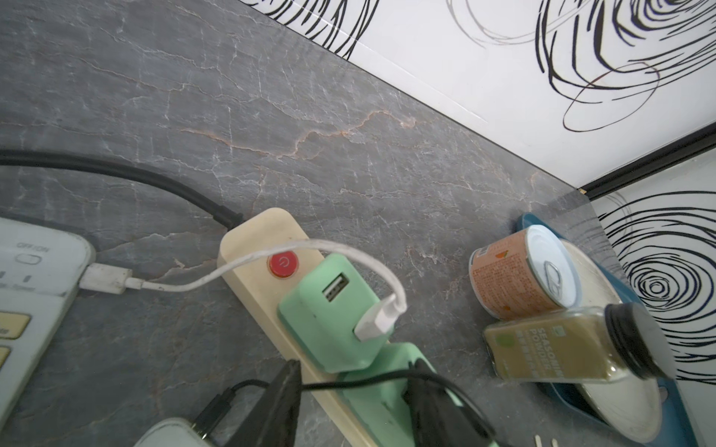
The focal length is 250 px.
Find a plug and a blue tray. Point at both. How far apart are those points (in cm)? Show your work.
Plug: at (322, 309), depth ~ 9.5 cm
Blue tray: at (572, 401), depth ~ 25.0 cm
Offset across the image ~ 26.7 cm
Depth offset = 25.0 - 9.5 = 15.5 cm
Straight-line distance = sqrt(offset across the image**2 + depth offset**2) = sqrt(26.7**2 + 15.5**2) = 30.9 cm
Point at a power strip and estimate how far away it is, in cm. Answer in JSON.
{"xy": [272, 228], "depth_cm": 14.7}
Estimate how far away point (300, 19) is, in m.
0.31
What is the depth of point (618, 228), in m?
0.54
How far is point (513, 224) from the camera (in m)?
0.35
